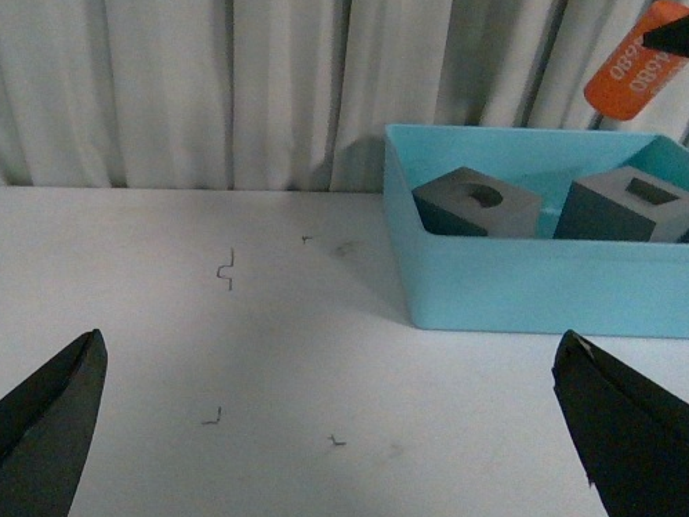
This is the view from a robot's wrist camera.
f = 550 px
Query: How far away along the pointing direction is the orange cylinder from the gripper fingertips? Roughly is fine.
Result: About 29 centimetres.
Query: So is the blue box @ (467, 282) left of the fingers, or right of them?
Result: For the blue box, it's right.
Query: How far does the orange cylinder sit to either side of the jaws? Roughly is fine.
Result: Should be 24 centimetres to the right.
